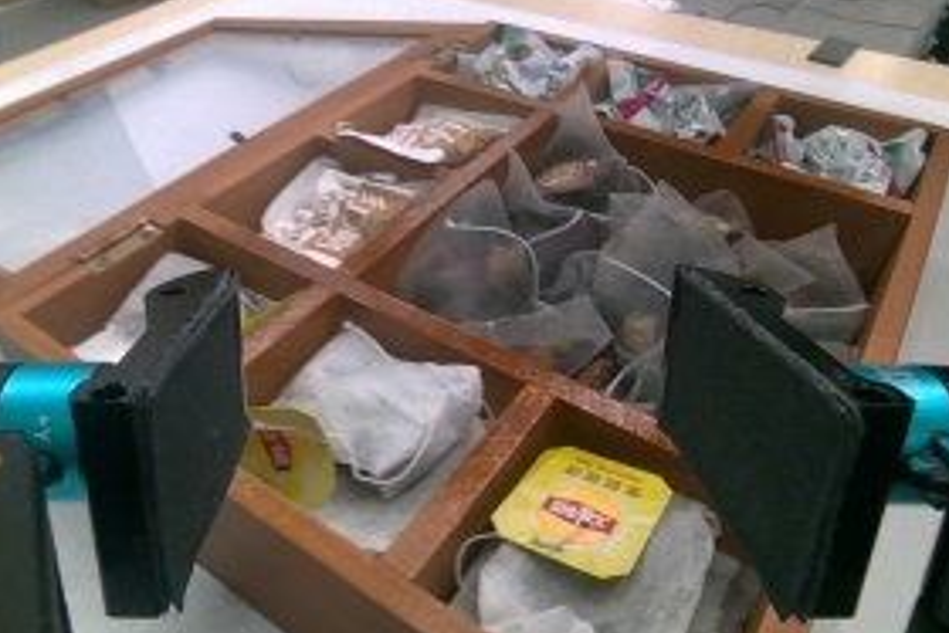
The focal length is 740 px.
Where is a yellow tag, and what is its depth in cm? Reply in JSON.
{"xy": [581, 509], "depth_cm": 14.6}
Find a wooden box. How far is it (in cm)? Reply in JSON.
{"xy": [357, 600], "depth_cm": 13.6}
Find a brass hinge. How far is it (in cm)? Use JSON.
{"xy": [144, 235], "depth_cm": 21.8}
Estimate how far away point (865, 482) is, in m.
0.07
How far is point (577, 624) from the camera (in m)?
0.13
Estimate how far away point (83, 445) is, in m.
0.07
